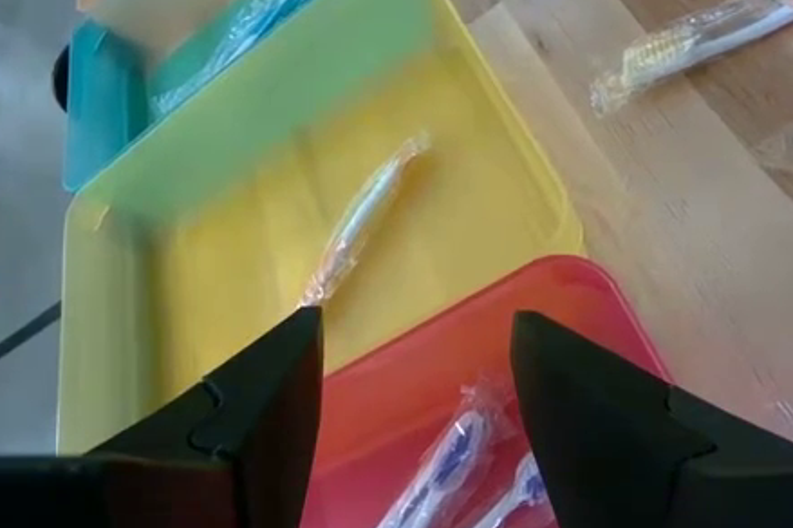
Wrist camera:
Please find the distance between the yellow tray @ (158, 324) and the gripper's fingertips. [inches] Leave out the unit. 11.6
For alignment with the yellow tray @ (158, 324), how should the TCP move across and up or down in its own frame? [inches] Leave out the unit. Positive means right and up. -5.8, -4.7
